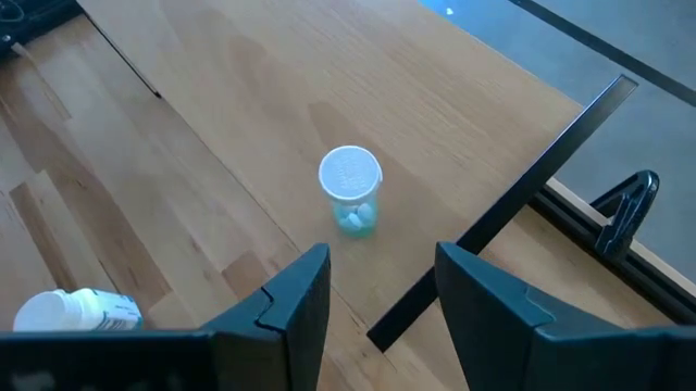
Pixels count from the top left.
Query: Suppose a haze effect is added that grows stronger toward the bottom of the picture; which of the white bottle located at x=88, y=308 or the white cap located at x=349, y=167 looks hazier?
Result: the white bottle
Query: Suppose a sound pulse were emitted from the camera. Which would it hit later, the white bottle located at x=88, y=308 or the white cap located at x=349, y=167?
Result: the white bottle
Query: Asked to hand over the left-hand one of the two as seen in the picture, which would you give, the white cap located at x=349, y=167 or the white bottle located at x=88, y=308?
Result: the white bottle
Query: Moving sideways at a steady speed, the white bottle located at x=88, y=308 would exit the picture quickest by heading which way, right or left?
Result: left
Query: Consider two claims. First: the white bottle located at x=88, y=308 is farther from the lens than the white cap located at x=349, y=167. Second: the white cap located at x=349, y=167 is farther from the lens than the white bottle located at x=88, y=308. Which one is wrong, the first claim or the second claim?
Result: the second claim
